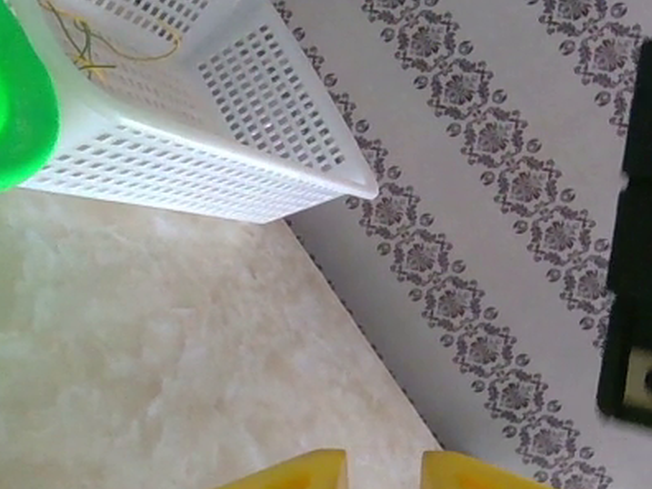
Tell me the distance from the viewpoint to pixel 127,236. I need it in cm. about 42.8 centimetres
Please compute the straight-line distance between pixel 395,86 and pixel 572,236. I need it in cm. about 23.5 centimetres
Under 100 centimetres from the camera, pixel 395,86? yep
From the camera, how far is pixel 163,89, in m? about 0.571 metres
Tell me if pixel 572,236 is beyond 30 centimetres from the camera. yep
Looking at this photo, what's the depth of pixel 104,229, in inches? about 16.2 inches
